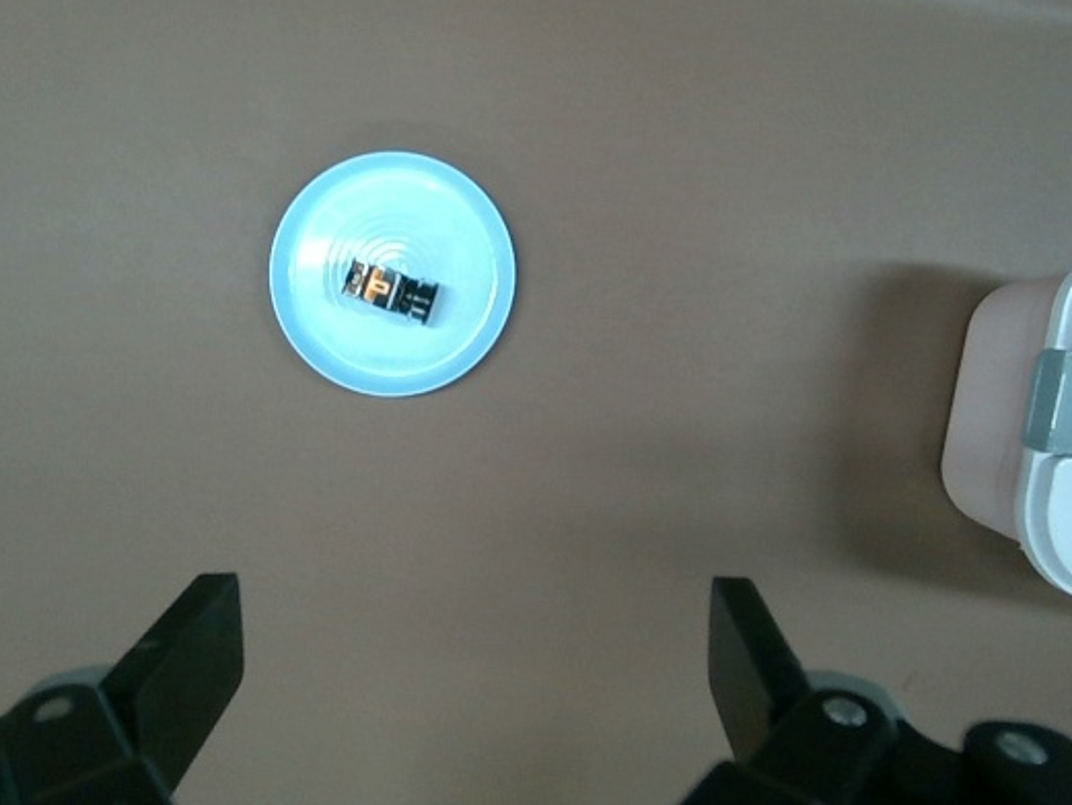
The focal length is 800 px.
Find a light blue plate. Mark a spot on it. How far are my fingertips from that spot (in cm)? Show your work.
Where the fingertips would meet: pixel (475, 621), depth ~ 16.4 cm
Light blue plate: pixel (402, 213), depth ~ 62.2 cm
Ahead = object depth - fingertip depth = 62.2 - 16.4 = 45.8 cm
Right of the fingertips ~ -8.5 cm
Down from the fingertips ~ -14.5 cm
Total distance = sqrt(ahead**2 + right**2 + down**2) = sqrt(45.8**2 + (-8.5)**2 + (-14.5)**2) = 48.8 cm
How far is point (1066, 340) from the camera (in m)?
0.50
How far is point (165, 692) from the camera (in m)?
0.12
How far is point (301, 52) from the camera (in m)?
0.62
